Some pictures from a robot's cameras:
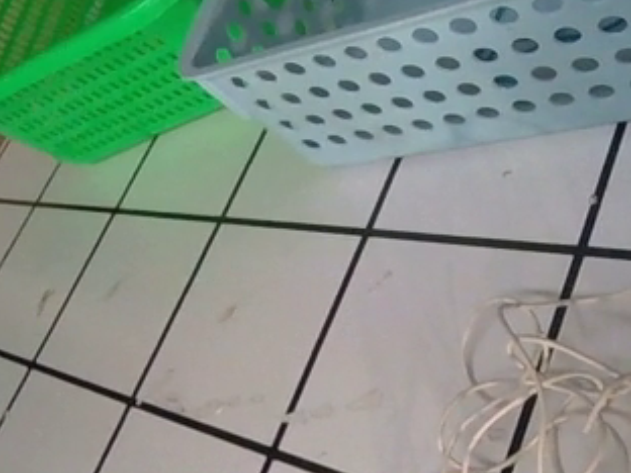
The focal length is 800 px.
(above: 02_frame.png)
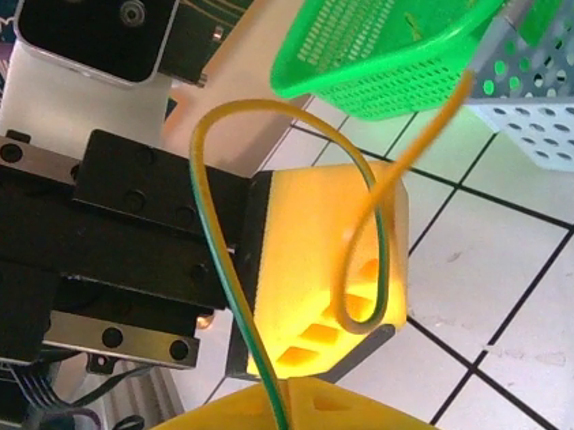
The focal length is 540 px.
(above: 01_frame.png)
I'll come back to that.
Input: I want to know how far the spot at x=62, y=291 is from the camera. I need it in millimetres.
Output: 151 mm.
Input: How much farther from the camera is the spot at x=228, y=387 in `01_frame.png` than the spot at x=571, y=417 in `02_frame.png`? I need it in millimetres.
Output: 231 mm.
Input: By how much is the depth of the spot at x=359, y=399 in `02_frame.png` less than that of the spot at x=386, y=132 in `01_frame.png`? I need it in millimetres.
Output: 205 mm.
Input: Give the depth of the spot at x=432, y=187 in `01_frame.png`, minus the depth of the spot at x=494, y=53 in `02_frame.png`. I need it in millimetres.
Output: 150 mm.
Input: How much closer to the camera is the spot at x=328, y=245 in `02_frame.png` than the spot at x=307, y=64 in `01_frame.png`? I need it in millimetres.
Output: 183 mm.
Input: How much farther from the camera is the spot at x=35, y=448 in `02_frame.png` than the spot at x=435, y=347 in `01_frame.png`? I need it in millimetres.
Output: 72 mm.
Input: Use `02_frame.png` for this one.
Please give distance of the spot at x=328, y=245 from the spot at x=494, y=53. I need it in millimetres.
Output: 121 mm.
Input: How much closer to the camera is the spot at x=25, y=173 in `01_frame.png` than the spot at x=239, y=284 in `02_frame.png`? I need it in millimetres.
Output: 228 mm.
